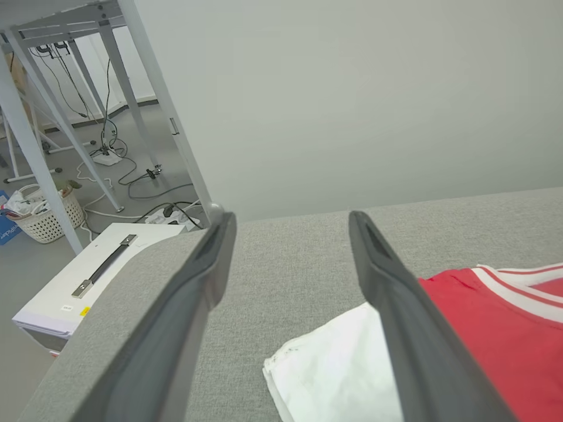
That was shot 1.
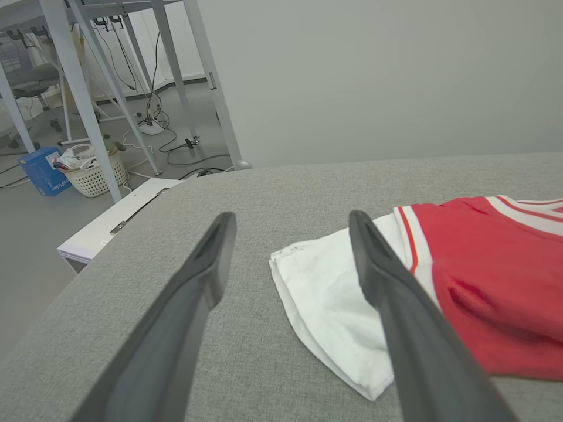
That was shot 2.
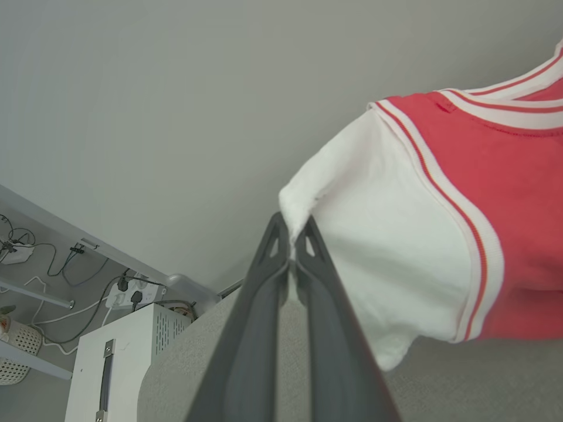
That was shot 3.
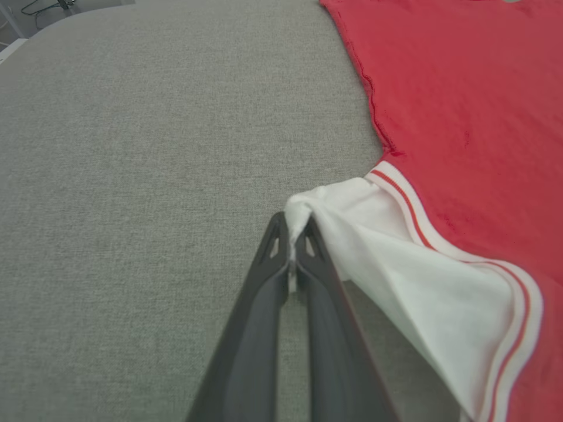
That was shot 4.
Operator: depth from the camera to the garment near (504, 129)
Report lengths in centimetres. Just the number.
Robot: 19.8
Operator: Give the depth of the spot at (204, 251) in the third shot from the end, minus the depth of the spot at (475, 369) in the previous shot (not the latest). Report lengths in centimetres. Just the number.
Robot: -18.1
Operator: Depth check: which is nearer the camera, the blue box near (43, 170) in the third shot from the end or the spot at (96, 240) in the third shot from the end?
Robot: spot at (96, 240) in the third shot from the end
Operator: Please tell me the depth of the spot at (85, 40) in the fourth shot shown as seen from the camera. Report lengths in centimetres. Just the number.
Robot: 27.7
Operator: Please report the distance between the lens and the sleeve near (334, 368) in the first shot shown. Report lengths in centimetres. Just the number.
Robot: 21.7
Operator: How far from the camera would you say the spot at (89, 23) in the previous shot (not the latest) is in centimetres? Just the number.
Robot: 30.4
